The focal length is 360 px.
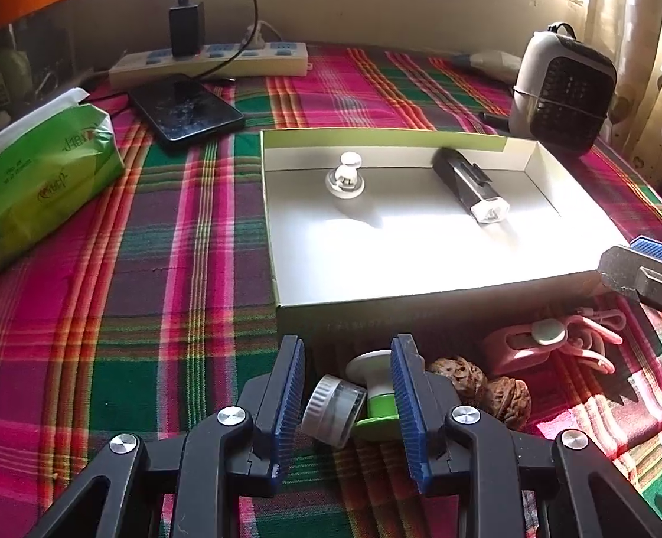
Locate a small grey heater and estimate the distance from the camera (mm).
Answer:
(563, 94), 285 mm

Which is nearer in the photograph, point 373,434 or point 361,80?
point 373,434

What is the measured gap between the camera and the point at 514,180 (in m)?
0.287

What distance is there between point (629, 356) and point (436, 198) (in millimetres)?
184

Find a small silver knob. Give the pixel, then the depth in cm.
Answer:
(345, 175), 23.2 cm

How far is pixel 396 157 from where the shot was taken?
269 millimetres

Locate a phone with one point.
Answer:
(185, 115)

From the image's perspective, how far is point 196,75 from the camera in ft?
1.212

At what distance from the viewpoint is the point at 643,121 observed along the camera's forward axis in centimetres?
60.6

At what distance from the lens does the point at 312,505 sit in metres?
0.126

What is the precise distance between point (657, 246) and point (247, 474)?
19.9 cm

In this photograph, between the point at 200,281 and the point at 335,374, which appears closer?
the point at 335,374

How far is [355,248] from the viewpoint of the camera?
0.216 m

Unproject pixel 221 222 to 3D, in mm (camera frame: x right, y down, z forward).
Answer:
(-70, -29, 222)

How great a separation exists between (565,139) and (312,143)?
0.283 m

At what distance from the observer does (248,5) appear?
0.438 meters

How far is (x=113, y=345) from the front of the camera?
16.0 centimetres

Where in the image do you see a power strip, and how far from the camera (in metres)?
(211, 62), 0.363 metres

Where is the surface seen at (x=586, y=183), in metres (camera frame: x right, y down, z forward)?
(0.277, -0.090, 0.316)

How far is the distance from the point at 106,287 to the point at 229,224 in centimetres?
8.7

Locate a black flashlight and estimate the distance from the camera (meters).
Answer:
(469, 184), 0.241 meters

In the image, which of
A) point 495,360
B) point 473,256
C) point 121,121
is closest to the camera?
point 495,360

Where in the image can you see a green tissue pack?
[34, 180]
